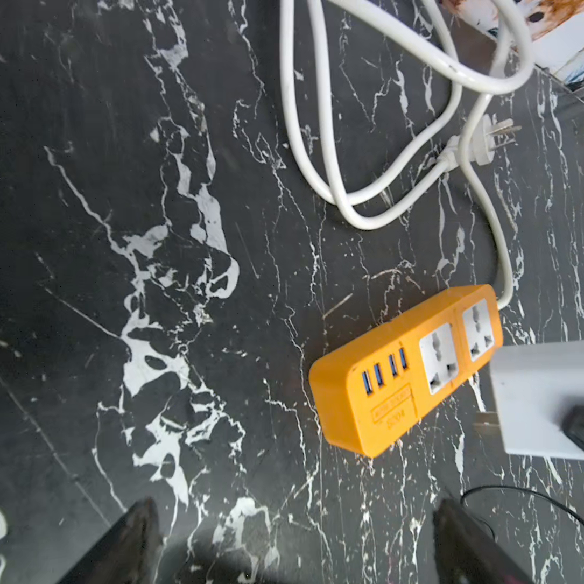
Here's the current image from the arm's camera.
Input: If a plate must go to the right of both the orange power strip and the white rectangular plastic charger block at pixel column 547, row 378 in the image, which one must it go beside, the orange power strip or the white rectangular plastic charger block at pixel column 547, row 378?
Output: The white rectangular plastic charger block.
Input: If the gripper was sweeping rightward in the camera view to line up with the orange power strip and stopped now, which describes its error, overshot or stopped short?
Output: Stopped short.
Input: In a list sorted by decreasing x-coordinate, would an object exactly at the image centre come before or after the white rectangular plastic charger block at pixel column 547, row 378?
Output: After.
